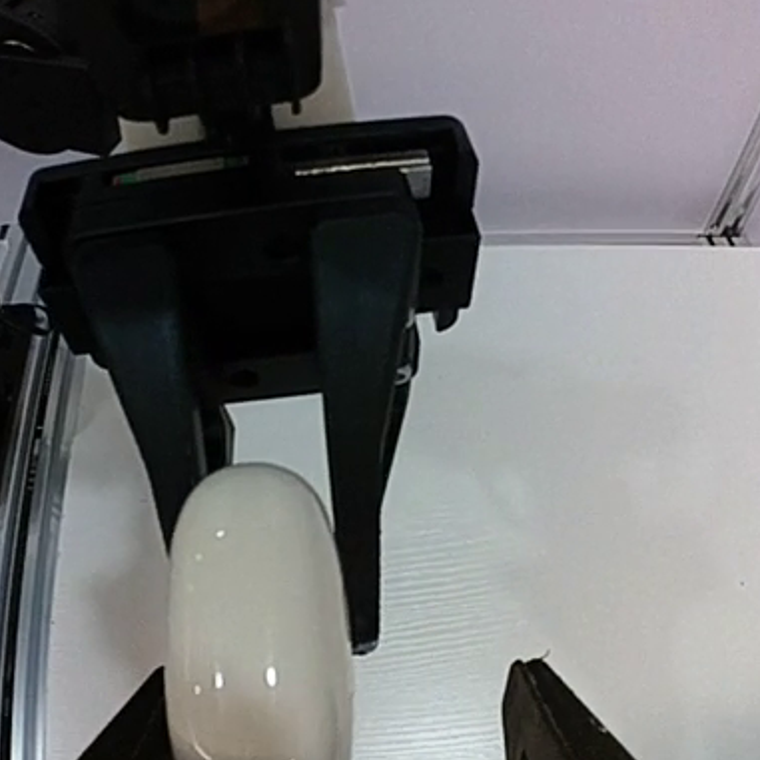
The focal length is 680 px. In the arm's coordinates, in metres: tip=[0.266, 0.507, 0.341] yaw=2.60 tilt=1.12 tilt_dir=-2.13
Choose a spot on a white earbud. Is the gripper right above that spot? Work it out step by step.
White earbud: at (262, 653)
Spot straight below the gripper: (350, 698)
Gap right in the picture ≈ -0.011 m
Gap up in the picture ≈ 0.001 m
Picture right, in the arm's axes = (cos(yaw), sin(yaw)) = (cos(2.60), sin(2.60)) = (-0.857, 0.516)
Picture up, in the arm's axes = (-sin(yaw), cos(yaw)) = (-0.516, -0.857)
Move = gap right * picture right + gap up * picture up = -0.011 * (-0.857, 0.516) + 0.001 * (-0.516, -0.857) = (0.009, -0.007) m
Goal = tip + move = (0.266, 0.507) + (0.009, -0.007) = (0.275, 0.500) m
Distance to move = sqrt(0.009^2 + (-0.007)^2) = 0.011 m
Lined up (within 0.02 m)? 0.011 < 0.02, so yes
